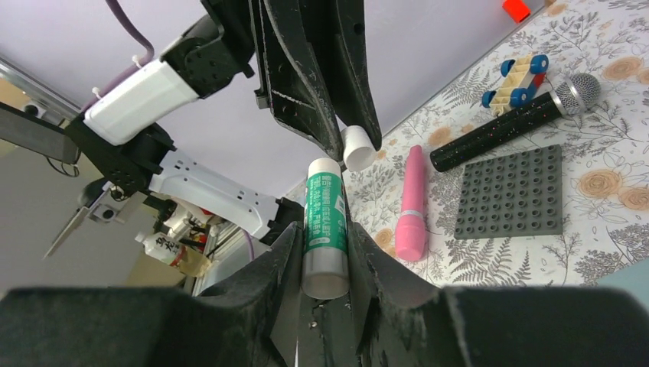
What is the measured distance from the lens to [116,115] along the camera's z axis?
1.327 feet

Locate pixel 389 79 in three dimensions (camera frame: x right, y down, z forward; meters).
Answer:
(0.145, -0.250, 0.768)

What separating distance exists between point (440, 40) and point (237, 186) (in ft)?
1.77

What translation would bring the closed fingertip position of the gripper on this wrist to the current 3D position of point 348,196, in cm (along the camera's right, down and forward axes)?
(4.6, 0.3, 56.8)

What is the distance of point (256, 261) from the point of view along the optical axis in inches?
3.79

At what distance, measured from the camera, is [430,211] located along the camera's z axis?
52.6cm

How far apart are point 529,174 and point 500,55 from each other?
1.027ft

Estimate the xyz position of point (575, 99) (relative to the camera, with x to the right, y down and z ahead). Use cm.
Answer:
(31.2, -11.0, 41.2)

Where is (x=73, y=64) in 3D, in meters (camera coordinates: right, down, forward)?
(-0.538, -0.259, 0.691)

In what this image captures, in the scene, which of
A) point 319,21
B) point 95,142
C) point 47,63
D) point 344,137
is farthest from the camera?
point 47,63

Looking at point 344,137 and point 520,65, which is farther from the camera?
point 520,65

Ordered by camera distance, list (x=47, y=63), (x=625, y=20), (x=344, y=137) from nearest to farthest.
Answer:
(x=344, y=137) < (x=625, y=20) < (x=47, y=63)

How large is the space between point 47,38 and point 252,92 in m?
0.41

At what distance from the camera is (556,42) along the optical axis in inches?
21.35

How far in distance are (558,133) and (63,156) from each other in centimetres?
99.3

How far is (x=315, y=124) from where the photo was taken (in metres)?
0.22

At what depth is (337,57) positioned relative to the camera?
225 millimetres

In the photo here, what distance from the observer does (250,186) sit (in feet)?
3.01

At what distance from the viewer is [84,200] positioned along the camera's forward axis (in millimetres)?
714

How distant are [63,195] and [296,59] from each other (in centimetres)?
242.8

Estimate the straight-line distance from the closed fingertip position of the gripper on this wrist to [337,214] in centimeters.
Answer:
0.9

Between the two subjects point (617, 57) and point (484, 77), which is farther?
point (484, 77)

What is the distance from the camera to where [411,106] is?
81.9 cm

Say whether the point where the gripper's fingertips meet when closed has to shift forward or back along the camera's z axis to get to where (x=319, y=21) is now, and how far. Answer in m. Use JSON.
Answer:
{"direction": "forward", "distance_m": 0.074}

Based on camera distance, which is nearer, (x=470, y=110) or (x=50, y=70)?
(x=470, y=110)

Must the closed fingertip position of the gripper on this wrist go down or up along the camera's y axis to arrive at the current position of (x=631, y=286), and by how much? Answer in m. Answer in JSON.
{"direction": "down", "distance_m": 0.073}

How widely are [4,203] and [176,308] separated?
2.52 m
